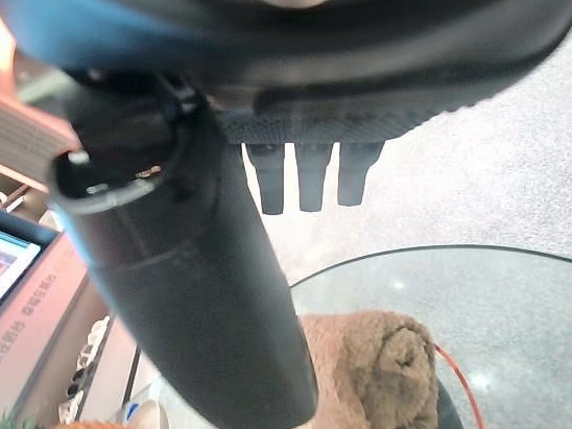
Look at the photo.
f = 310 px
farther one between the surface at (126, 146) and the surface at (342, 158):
the surface at (342, 158)
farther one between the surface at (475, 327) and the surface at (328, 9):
the surface at (475, 327)
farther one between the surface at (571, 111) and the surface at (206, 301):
the surface at (571, 111)
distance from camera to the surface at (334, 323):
194 mm
